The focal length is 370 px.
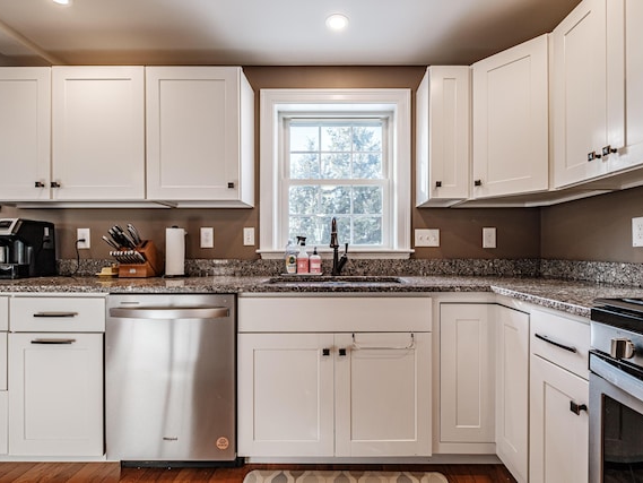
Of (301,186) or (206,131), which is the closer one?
(206,131)

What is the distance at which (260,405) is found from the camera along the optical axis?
179 cm

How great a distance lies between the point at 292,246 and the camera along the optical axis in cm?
238

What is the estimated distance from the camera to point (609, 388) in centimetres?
98

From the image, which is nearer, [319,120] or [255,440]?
[255,440]

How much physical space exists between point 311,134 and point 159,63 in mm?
1076

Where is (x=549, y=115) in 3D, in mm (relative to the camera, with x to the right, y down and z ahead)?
(1112, -611, 1742)

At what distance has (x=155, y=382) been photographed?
1786mm

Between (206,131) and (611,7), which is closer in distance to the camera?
(611,7)

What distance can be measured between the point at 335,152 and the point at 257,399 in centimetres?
166

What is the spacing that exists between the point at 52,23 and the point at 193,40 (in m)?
0.73

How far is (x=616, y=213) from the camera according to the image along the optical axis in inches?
68.5

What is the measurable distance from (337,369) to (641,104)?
62.4 inches

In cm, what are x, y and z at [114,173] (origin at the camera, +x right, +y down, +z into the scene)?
(-118, -39, 213)

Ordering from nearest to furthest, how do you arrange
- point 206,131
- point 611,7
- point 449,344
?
point 611,7 → point 449,344 → point 206,131

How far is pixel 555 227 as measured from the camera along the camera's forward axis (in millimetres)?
2211

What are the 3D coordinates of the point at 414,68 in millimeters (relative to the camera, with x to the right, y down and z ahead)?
(616, -1146, 2400)

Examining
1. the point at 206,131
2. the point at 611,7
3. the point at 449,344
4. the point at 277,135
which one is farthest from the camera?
the point at 277,135

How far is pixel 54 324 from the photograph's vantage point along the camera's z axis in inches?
71.8

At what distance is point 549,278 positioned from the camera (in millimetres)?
2168

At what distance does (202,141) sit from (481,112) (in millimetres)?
1566

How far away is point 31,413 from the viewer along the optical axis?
1832mm

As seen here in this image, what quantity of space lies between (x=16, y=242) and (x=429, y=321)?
236 centimetres
